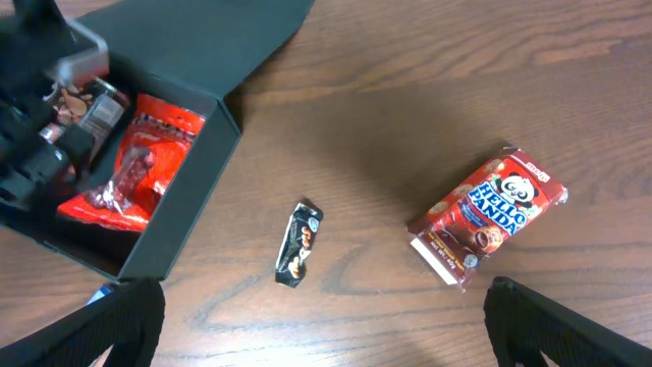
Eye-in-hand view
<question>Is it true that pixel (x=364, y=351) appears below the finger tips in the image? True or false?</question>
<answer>True.</answer>
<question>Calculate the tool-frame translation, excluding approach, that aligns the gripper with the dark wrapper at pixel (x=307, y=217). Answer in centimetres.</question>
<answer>1.8 centimetres left, 10.3 centimetres down.</answer>
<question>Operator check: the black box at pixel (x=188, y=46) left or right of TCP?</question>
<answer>Left.</answer>
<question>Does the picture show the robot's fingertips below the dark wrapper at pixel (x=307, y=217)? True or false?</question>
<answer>True.</answer>
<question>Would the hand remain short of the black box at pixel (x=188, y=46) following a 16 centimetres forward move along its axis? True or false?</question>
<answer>True.</answer>
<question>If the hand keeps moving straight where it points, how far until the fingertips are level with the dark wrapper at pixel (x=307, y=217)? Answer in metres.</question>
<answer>0.222 metres.</answer>
